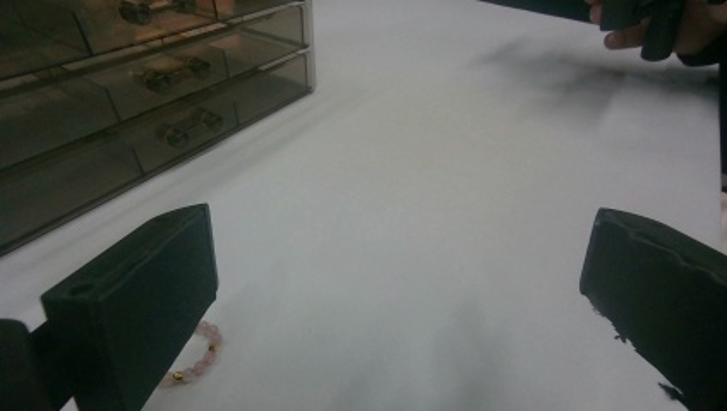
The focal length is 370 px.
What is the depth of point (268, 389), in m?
0.138
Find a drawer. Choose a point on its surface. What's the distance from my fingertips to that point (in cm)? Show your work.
Where the fingertips would meet: pixel (395, 230), depth ≈ 11.4 cm
Drawer: pixel (52, 115), depth ≈ 16.5 cm
Ahead = object depth - fingertip depth = 16.5 - 11.4 = 5.1 cm
Right of the fingertips ≈ -14.9 cm
Down from the fingertips ≈ -4.8 cm
Total distance = sqrt(ahead^2 + right^2 + down^2) = sqrt(5.1^2 + (-14.9)^2 + (-4.8)^2) = 16.5 cm
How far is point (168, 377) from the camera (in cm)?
13.9
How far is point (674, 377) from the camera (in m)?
0.067
